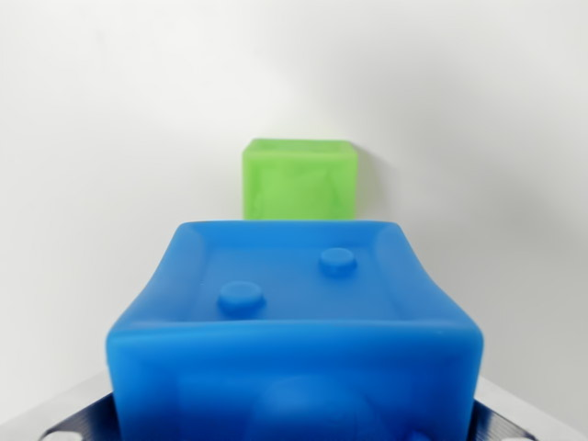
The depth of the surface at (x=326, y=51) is 25.0 cm.
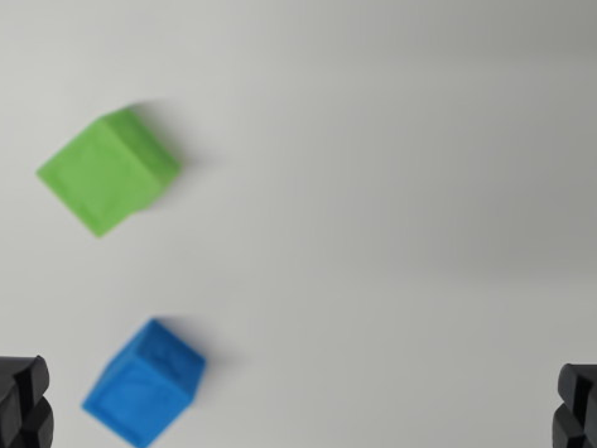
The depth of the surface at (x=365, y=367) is 47.7 cm.
